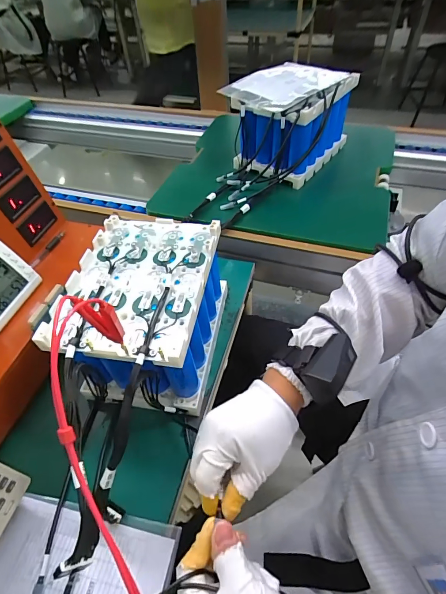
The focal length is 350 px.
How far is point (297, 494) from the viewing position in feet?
1.637

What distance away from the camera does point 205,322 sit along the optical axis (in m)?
0.564

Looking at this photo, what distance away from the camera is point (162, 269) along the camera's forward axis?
0.476 m

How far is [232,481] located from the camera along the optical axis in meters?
0.316

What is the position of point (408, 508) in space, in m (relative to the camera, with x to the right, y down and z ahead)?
(0.166, 0.189, 0.312)

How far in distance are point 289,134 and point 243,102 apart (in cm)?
11.4

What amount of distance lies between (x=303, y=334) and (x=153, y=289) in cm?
19.7

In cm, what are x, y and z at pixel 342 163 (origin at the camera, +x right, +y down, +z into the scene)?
(30.7, -34.5, 89.9)

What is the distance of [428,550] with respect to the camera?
0.279m

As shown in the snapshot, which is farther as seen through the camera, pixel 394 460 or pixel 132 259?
pixel 132 259

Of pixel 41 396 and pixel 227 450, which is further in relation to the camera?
pixel 41 396

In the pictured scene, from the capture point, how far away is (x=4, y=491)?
37.0 cm

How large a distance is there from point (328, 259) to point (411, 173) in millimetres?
507

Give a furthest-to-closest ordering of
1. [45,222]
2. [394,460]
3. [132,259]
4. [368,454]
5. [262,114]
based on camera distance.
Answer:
[262,114] > [45,222] > [132,259] > [368,454] > [394,460]

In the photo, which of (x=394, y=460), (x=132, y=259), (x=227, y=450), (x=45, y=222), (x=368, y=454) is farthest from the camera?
(x=45, y=222)

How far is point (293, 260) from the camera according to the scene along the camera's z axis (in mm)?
689

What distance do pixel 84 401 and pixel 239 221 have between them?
433 millimetres

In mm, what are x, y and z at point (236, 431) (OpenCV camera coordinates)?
(12, 120, 310)

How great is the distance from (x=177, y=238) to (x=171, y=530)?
14.67 inches

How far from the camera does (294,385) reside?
350 mm

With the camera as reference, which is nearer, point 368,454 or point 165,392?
point 368,454

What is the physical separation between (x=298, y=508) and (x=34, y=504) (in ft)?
1.132

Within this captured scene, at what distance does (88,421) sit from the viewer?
50.6 cm
